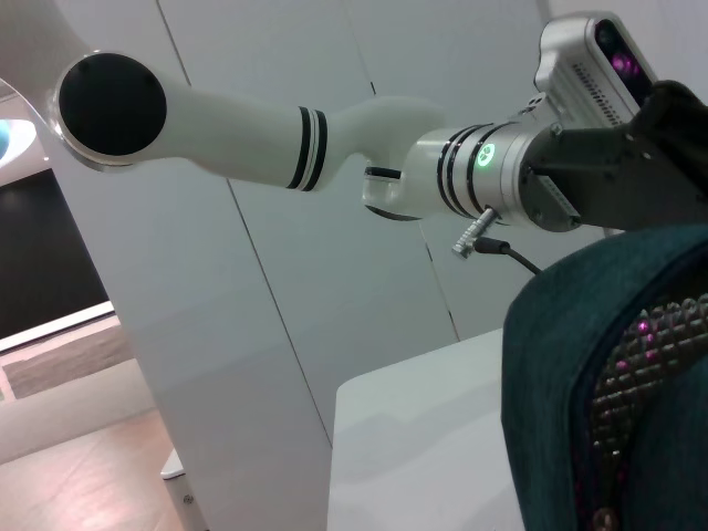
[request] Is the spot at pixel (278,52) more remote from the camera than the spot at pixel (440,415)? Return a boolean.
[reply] True
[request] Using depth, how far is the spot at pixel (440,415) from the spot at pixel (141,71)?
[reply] Roughly 35 centimeters
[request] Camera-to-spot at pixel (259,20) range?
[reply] Roughly 141 centimeters
